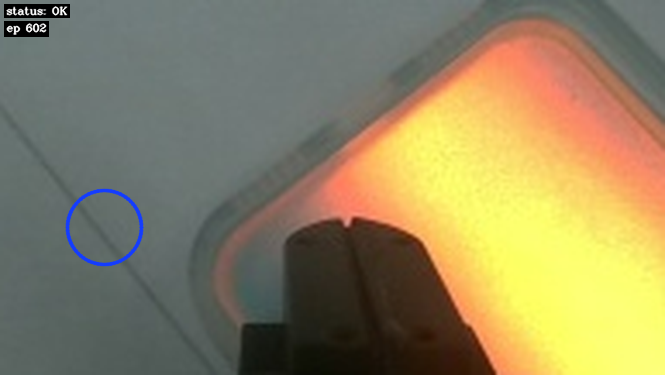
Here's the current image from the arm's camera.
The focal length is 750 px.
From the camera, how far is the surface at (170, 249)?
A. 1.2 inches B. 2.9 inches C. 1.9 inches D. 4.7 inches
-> D
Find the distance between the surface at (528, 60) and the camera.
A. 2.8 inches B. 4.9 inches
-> B
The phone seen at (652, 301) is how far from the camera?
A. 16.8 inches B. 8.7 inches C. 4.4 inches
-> C
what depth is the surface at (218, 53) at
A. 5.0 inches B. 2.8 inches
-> A
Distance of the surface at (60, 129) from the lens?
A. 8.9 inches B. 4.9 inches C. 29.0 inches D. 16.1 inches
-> B
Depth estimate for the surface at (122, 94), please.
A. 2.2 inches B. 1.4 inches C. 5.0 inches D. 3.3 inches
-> C
